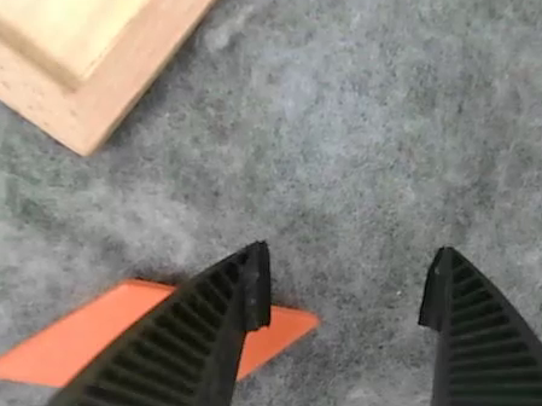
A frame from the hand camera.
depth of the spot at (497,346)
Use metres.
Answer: approx. 0.096 m
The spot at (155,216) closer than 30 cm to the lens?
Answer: yes
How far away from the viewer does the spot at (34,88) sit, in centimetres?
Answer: approx. 11.8 cm
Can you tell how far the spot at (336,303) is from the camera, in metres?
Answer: approx. 0.146 m
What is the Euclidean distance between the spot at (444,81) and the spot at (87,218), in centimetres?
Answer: approx. 9.6 cm
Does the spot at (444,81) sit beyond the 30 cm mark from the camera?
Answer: no
